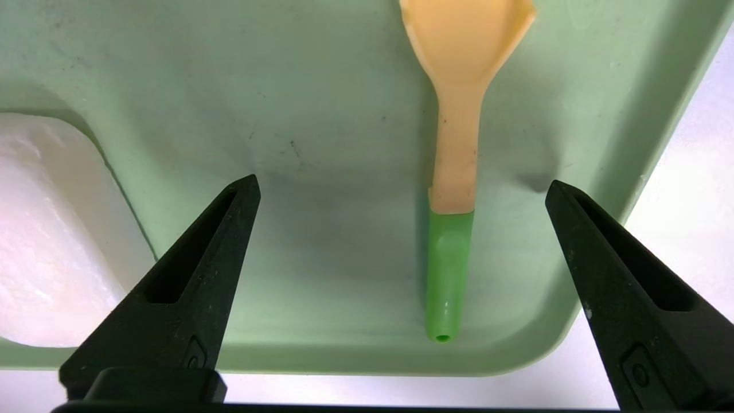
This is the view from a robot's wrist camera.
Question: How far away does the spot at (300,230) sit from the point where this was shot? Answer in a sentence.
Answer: The range from the camera to the spot at (300,230) is 0.142 m.

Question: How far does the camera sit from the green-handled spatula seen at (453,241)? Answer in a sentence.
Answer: From the viewpoint of this photo, the green-handled spatula seen at (453,241) is 0.129 m away.

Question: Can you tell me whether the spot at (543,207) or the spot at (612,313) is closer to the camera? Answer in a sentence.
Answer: Of the spot at (543,207) and the spot at (612,313), the camera is closer to the spot at (612,313).

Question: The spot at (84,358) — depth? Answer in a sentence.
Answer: Along the camera's viewing axis, the spot at (84,358) is 0.061 m out.

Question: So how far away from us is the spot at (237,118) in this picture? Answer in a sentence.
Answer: The distance from the camera to the spot at (237,118) is 0.116 m.

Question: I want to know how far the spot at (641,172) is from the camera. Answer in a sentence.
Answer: The spot at (641,172) appears at a camera distance of 0.117 m.

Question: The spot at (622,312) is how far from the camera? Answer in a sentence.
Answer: Measured from the camera, the spot at (622,312) is 0.079 m away.

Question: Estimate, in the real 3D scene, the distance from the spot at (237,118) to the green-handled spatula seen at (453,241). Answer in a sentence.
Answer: distance from the spot at (237,118) to the green-handled spatula seen at (453,241) is roughly 0.082 m

